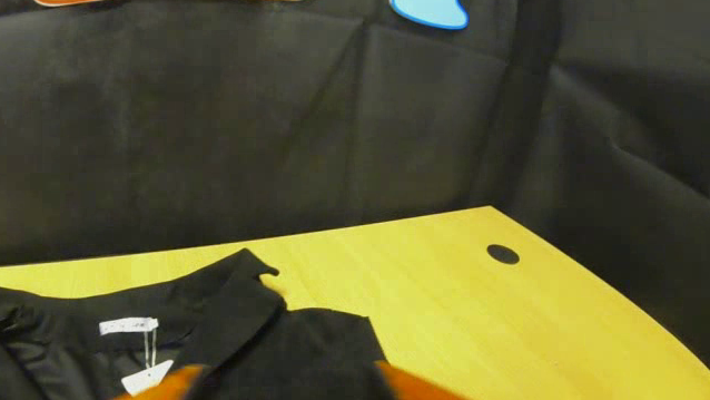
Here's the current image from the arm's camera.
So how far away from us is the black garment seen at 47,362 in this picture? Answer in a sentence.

Relative to the camera, the black garment seen at 47,362 sits at a depth of 0.160 m.

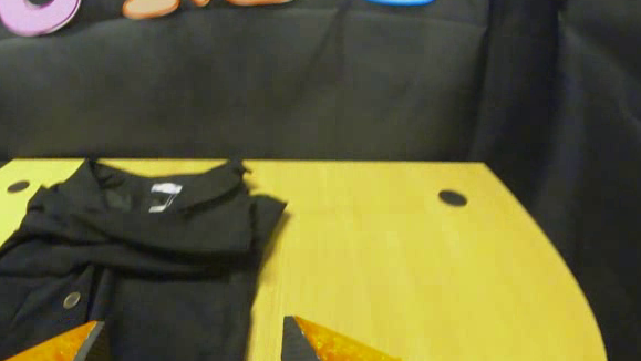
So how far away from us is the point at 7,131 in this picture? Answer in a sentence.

Relative to the camera, the point at 7,131 sits at a depth of 0.661 m.

